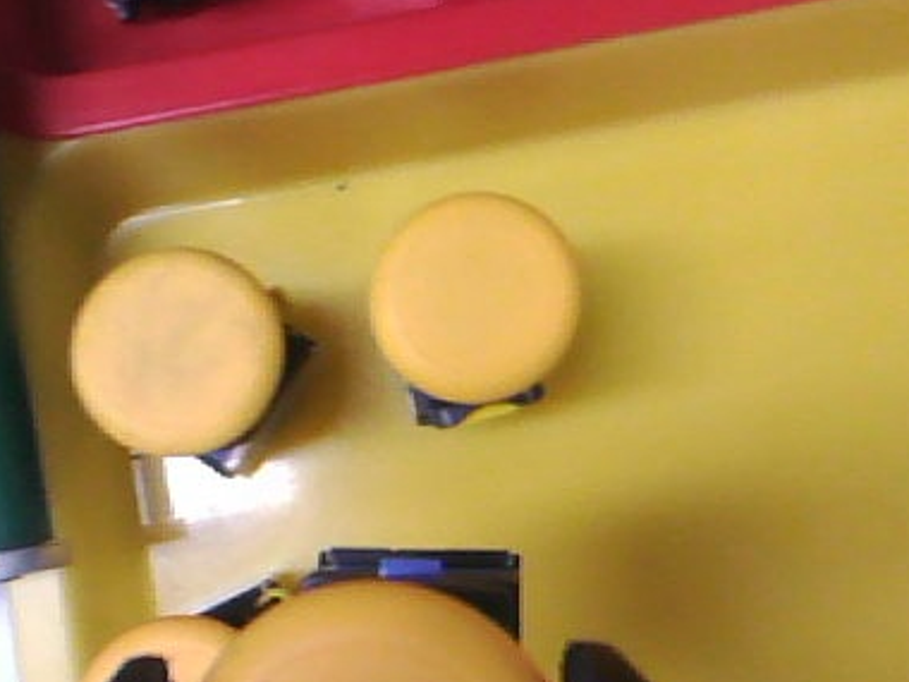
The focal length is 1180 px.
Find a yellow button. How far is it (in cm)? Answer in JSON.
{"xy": [474, 288], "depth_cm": 21.2}
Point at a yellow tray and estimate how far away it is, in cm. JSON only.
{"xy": [819, 472], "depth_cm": 28.3}
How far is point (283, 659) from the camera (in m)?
0.103
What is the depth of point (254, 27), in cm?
29.1
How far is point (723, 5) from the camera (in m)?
0.260
